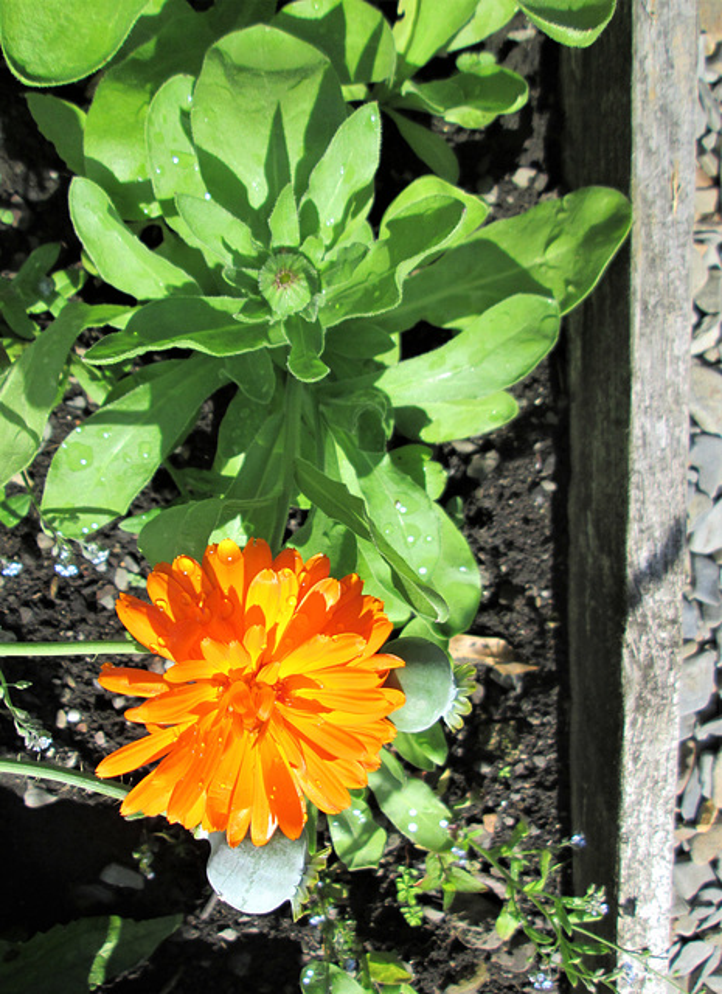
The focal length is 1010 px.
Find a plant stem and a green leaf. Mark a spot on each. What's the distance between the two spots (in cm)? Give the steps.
Plant stem: at (288, 458), depth ~ 26.9 cm
Green leaf: at (519, 261), depth ~ 29.3 cm
Offset in the image plane ~ 8.8 cm
Depth offset = 29.3 - 26.9 = 2.4 cm
Total distance = sqrt(offset in the image plane**2 + depth offset**2) = sqrt(8.8**2 + 2.4**2) = 9.1 cm
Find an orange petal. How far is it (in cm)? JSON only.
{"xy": [281, 789], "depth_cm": 22.4}
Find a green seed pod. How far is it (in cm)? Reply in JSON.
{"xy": [421, 682], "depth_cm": 26.5}
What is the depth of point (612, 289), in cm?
30.5
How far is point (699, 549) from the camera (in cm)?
37.1
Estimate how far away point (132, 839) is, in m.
0.326
